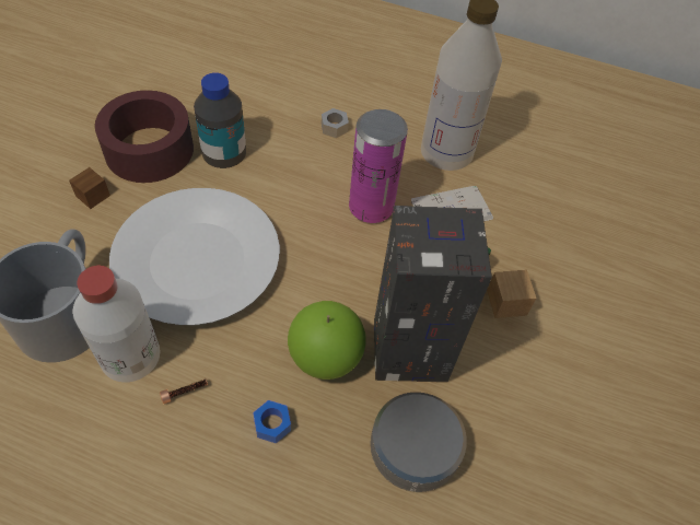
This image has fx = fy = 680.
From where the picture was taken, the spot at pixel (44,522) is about 579 mm away.
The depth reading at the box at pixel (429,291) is 536 mm.
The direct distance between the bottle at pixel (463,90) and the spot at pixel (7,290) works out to 511 mm.
